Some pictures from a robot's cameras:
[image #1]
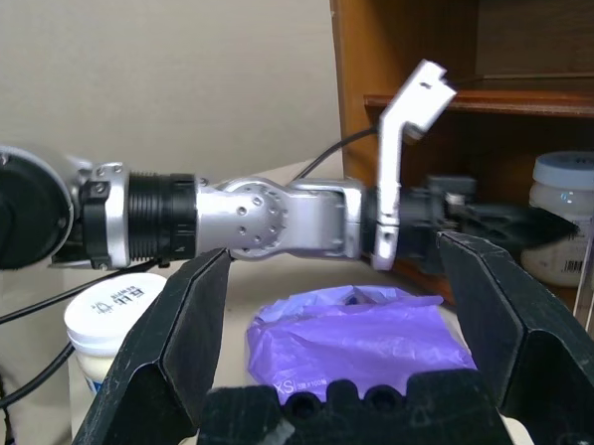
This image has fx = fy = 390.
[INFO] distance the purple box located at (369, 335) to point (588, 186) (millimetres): 192
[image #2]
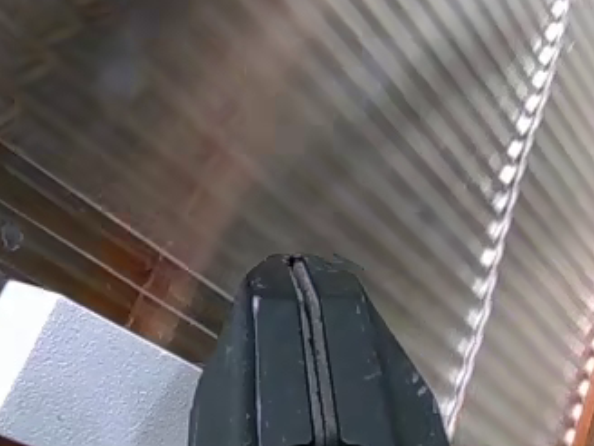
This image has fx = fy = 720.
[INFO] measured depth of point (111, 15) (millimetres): 117
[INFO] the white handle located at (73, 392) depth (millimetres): 86
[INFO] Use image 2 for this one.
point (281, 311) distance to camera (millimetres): 89
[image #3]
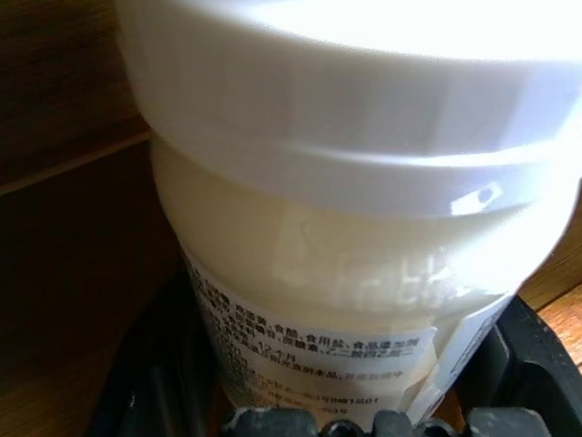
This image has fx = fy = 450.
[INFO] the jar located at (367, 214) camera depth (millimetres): 52
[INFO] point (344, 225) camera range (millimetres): 53
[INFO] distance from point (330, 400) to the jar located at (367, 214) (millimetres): 33
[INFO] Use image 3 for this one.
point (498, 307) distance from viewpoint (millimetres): 61
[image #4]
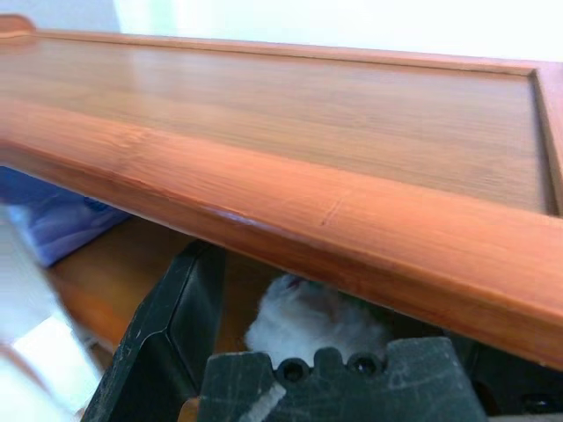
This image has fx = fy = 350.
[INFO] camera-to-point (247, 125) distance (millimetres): 149
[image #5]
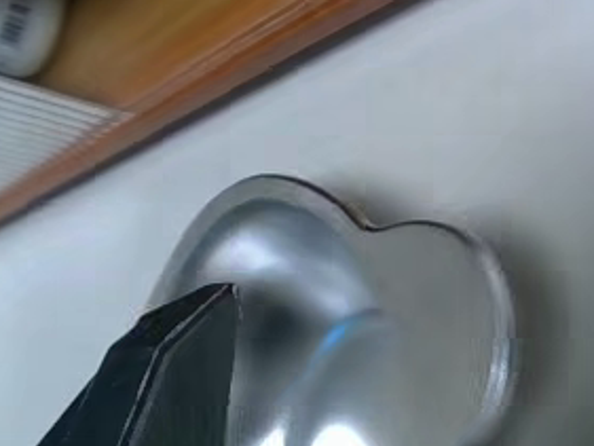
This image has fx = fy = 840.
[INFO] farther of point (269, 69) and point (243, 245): point (269, 69)
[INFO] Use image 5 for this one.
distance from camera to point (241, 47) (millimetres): 236
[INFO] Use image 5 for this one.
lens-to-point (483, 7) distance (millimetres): 194
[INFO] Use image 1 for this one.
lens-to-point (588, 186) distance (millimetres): 268
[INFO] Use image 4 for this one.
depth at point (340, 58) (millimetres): 261
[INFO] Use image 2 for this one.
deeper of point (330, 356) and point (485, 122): point (485, 122)
